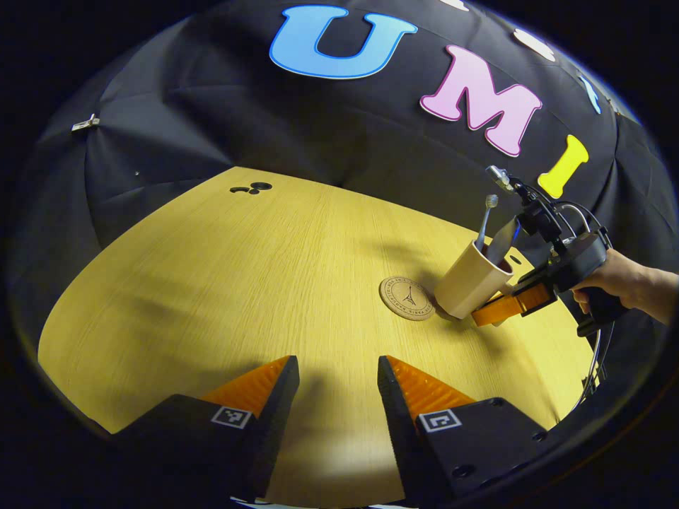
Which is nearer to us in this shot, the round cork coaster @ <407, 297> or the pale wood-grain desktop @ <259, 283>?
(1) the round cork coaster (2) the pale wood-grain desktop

(2) the pale wood-grain desktop

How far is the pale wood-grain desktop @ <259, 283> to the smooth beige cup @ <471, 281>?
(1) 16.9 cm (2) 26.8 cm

(2) 26.8 cm

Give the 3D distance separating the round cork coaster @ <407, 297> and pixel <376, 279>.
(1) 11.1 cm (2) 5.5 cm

(2) 5.5 cm

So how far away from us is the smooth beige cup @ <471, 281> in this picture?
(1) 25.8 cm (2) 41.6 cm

(1) 25.8 cm

